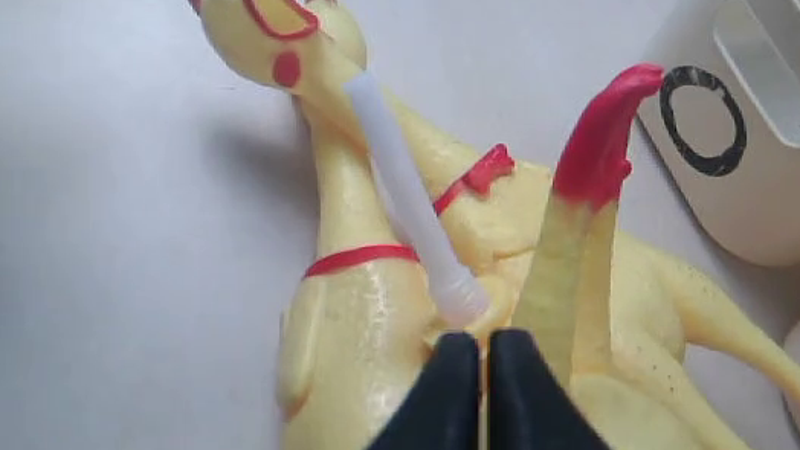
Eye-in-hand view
is the raised leg at (587, 180) left of the jaws
Answer yes or no.
Answer:
No
Tell me the along-axis distance from the gripper's tips to the raised leg at (587, 180).
Answer:
8 centimetres
